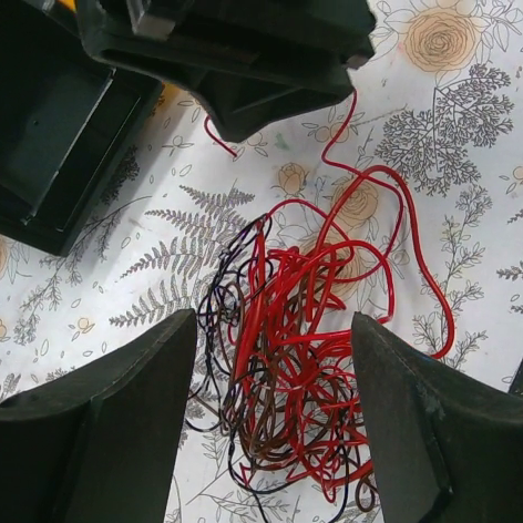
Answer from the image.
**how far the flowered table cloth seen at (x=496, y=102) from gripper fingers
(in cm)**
18.9

